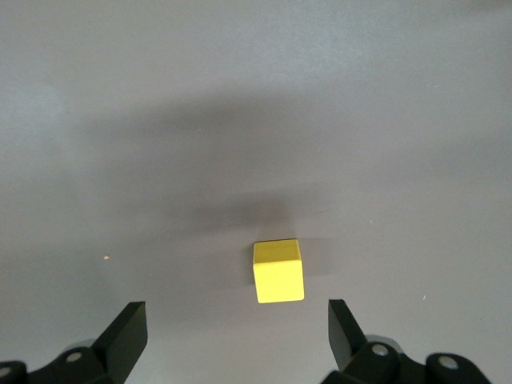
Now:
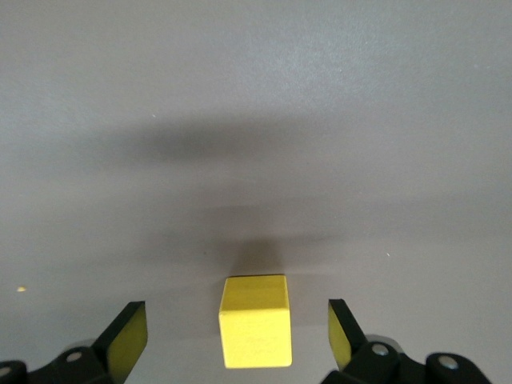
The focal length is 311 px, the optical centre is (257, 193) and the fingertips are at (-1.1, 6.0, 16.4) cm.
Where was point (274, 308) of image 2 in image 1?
[290, 260]
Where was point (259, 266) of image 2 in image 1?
[278, 233]
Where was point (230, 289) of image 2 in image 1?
[258, 249]
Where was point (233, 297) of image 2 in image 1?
[261, 254]
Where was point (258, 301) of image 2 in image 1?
[279, 256]
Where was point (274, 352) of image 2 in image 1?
[292, 290]
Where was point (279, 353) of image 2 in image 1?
[295, 290]
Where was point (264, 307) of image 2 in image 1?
[283, 259]
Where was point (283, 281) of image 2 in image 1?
[296, 243]
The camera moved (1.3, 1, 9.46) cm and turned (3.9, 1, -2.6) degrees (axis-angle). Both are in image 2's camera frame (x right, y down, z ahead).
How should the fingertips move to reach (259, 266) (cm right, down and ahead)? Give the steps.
Same point in image 1: (278, 233)
Lens distortion: small
With the camera's turn undone = (278, 233) rotated by (-3.9, -1, 2.6) degrees = (270, 255)
Disparity in x = 270 − 259 = 11 px
Pixels from centre = 270 − 257 = 13 px
Depth = (focal length × move right − pixels from centre × move ahead) ÷ disparity = (311 × 1.3 − 13 × 9.46) ÷ 11 = (404.3 − 122.98) ÷ 11 = 281.32 ÷ 11 = 25.6 cm
Right of the camera = (x − centre x) × depth ÷ focal length = (259 − 257) × 25.6 ÷ 311 = 0.2 cm
Down from the camera = (y − centre y) × depth ÷ focal length = (266 − 193) × 25.6 ÷ 311 = 6.0 cm
Offset = (right, down, depth) − fingertips = (0.2, 6.0, 25.6) − (-1.1, 6.0, 16.4) = (1.3, 0.0, 9.2) cm
Between the fingers? no
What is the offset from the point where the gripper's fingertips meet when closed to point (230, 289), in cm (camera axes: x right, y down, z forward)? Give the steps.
Same point in image 1: (258, 249)
Lens distortion: small
With the camera's turn undone = (258, 249) rotated by (-3.9, -1, 2.6) degrees = (249, 271)
Disparity in x = 249 − 230 = 19 px
Pixels from centre = 249 − 257 = -8 px
Depth = (focal length × move right − pixels from centre × move ahead) ÷ disparity = (311 × 1.3 − (-8) × 9.46) ÷ 19 = (404.3 − (-75.68)) ÷ 19 = 479.98 ÷ 19 = 25.3 cm
Right of the camera = (x − centre x) × depth ÷ focal length = (230 − 257) × 25.3 ÷ 311 = -2.2 cm
Down from the camera = (y − centre y) × depth ÷ focal length = (289 − 193) × 25.3 ÷ 311 = 7.8 cm
Offset = (right, down, depth) − fingertips = (-2.2, 7.8, 25.3) − (-1.1, 6.0, 16.4) = (-1.1, 1.8, 8.9) cm
Between the fingers? no
